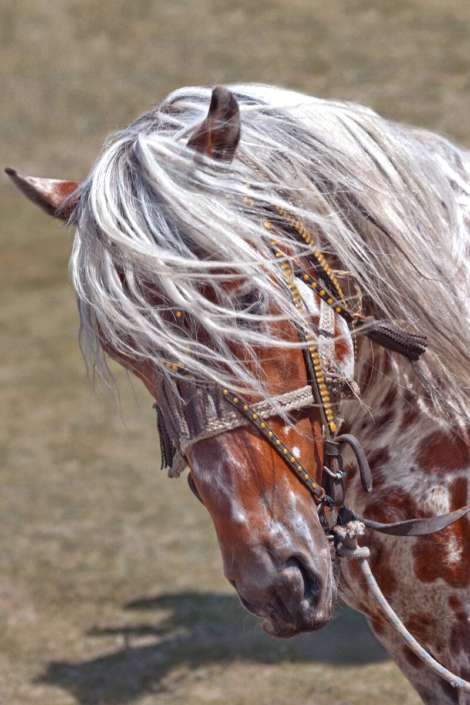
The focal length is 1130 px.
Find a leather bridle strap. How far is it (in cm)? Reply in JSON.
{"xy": [277, 444], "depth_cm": 121.8}
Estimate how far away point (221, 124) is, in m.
1.208
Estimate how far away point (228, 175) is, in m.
1.239
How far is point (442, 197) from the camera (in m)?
1.381
